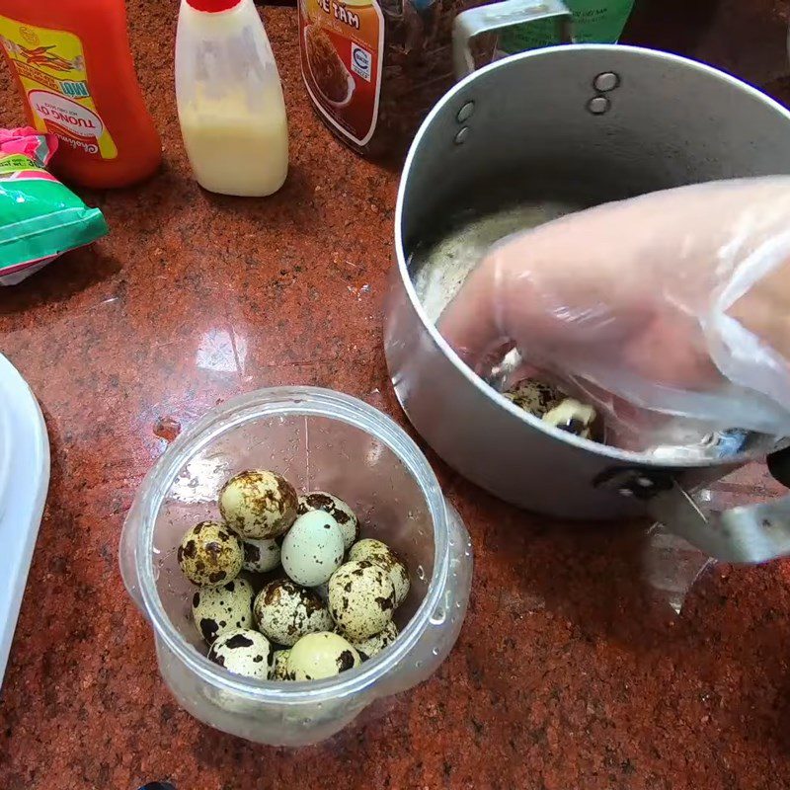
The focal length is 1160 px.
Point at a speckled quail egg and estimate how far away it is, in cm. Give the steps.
Position in the image: (258, 504)
Opposite edges: (219, 498), (295, 510)
Size in the image = √((295 − 219)² + (510 − 498)²) = 77 px
Actual size ≈ 3.1 cm
Depth = focal length × actual size ÷ size in the image = 1160 × 3.1 ÷ 77 = 46.7 cm
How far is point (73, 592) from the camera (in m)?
0.494
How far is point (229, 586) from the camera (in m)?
0.473
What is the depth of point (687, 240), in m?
0.445
